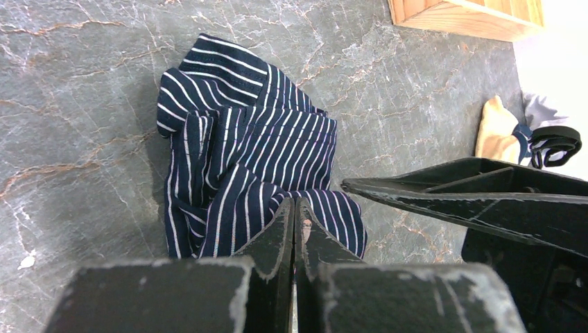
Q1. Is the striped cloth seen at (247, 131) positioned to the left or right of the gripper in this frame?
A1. left

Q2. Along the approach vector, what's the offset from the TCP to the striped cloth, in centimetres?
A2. 2.7

